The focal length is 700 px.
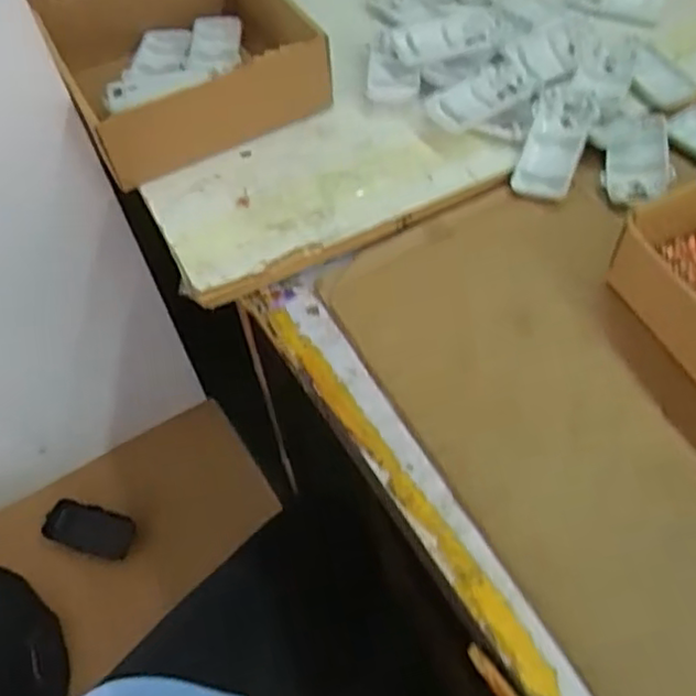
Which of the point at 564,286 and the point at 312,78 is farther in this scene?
the point at 312,78

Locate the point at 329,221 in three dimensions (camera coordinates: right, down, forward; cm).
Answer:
(-1.4, -9.9, 54.8)

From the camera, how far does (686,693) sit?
37.3cm

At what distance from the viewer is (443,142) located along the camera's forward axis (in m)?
0.597

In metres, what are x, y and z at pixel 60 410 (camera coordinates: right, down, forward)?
(-0.327, 0.071, 0.794)

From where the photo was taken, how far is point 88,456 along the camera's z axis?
34.72 inches

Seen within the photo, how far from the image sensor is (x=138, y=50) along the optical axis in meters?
0.669

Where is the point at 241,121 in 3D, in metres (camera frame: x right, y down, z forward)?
(-0.090, -0.191, 0.591)

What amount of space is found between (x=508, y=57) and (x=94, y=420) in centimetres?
60.1

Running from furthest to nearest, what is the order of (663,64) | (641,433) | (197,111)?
(663,64) > (197,111) > (641,433)

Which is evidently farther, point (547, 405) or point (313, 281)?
point (313, 281)

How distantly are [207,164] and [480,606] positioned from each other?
16.06 inches

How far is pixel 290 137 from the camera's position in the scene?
24.01 inches

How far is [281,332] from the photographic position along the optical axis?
0.530 metres

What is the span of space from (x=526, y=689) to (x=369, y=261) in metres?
0.313

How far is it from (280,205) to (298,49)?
0.128 metres

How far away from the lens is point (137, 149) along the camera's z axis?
553 mm

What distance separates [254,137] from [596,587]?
44.3 centimetres

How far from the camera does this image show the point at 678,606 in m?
0.397

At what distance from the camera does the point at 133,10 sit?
0.657 metres

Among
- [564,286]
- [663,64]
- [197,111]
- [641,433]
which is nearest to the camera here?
[641,433]

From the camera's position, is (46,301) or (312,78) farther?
(46,301)

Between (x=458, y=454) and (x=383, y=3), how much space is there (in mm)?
501
